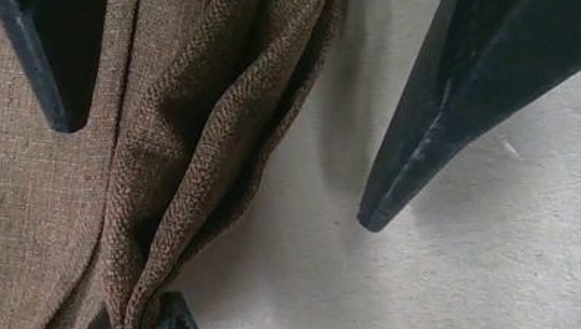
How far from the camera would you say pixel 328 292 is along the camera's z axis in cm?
17.4

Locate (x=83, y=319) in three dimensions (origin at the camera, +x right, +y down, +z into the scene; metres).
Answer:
(-0.057, 0.043, 0.167)

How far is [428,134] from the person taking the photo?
0.371 ft

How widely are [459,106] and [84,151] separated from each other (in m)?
0.11

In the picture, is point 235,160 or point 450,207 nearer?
point 235,160

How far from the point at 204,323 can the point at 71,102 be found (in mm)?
80

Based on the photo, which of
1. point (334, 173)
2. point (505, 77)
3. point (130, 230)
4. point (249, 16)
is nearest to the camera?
point (505, 77)

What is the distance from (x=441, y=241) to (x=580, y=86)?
4.7 centimetres

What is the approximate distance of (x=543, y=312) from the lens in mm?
163

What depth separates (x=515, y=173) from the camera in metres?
0.16

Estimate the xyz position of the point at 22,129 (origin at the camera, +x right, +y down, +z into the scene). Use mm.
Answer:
(-80, -11, 179)

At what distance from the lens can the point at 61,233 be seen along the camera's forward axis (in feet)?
0.58

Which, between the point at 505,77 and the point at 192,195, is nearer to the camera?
the point at 505,77

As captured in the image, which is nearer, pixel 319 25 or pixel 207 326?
pixel 319 25

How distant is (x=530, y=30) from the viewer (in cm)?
8.9

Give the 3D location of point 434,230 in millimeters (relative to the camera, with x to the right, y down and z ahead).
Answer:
(35, 17, 168)

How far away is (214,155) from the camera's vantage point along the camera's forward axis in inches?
5.30

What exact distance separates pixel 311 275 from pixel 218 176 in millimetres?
51

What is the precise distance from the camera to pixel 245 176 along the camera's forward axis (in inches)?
5.87

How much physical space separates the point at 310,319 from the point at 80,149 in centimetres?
8.1

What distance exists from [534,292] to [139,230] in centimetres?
9.7

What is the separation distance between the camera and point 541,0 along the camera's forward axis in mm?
84

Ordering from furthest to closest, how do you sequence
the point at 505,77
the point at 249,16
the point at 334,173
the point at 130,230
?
1. the point at 334,173
2. the point at 249,16
3. the point at 130,230
4. the point at 505,77
